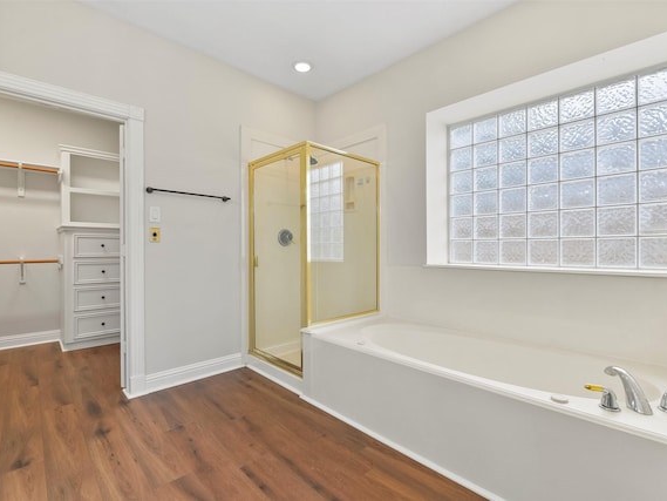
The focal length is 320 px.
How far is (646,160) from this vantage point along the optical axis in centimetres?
177

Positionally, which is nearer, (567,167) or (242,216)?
(567,167)

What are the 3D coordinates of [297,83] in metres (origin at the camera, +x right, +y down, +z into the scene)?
(-0.34, -1.55, 2.96)

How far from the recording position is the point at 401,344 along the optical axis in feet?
7.76

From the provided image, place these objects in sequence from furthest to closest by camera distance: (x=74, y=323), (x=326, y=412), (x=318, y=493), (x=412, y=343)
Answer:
(x=74, y=323) > (x=412, y=343) > (x=326, y=412) > (x=318, y=493)

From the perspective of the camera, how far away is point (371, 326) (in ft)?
7.84

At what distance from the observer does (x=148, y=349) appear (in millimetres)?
2227

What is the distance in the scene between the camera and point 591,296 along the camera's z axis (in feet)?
5.84

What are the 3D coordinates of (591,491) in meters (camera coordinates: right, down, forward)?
(0.85, 0.80, 1.08)

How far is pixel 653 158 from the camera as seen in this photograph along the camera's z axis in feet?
5.75

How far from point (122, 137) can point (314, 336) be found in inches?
75.2

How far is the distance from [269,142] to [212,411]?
7.26 ft

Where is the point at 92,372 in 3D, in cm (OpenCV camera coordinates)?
(-196, 99, 254)

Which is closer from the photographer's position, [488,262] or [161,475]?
[161,475]

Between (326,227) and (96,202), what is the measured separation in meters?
2.72

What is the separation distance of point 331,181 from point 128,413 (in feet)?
6.91

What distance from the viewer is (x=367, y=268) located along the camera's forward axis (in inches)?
109

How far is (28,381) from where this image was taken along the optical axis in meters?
2.33

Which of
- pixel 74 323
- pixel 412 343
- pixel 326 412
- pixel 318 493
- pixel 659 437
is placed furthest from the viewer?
pixel 74 323

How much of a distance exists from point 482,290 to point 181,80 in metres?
2.68

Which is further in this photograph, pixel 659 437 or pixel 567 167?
pixel 567 167

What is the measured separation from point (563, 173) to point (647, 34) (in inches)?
28.6

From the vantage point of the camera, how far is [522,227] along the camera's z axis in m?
2.22
